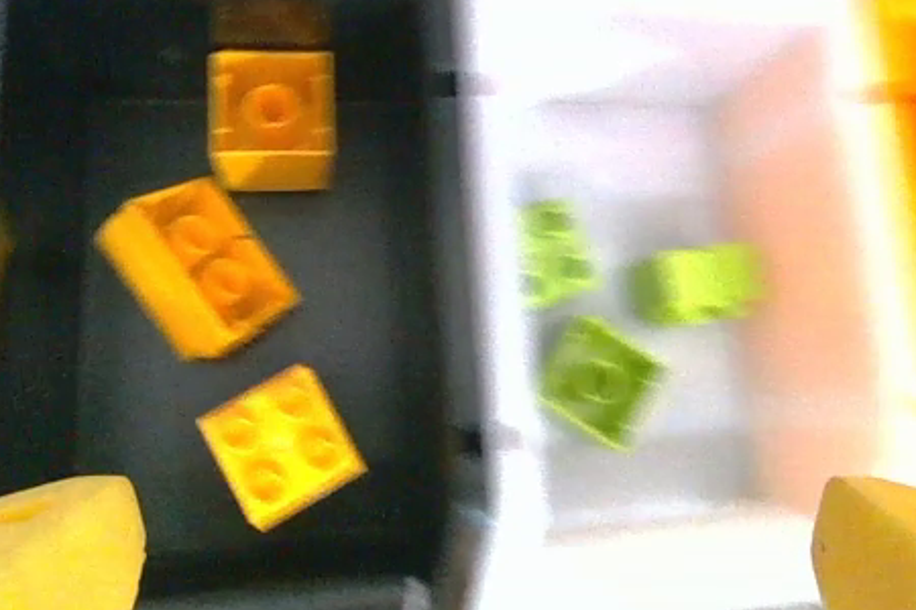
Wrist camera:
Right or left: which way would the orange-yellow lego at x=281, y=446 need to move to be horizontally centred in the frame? right
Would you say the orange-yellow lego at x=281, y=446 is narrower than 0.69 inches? no
